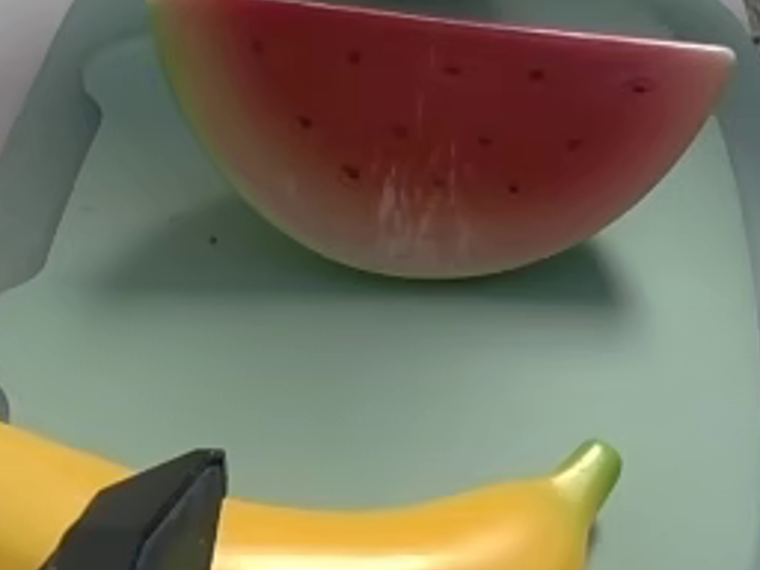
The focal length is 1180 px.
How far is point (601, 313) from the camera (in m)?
0.301
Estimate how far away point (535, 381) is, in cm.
28.4
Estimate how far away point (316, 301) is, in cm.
29.2
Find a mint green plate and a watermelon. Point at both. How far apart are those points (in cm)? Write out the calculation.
Mint green plate: at (120, 313), depth ~ 28.0 cm
Watermelon: at (431, 149), depth ~ 26.9 cm
Difference in the image plane ~ 8.3 cm
Depth difference = 28.0 - 26.9 = 1.1 cm
Total distance = sqrt(difference in the image plane**2 + depth difference**2) = sqrt(8.3**2 + 1.1**2) = 8.4 cm
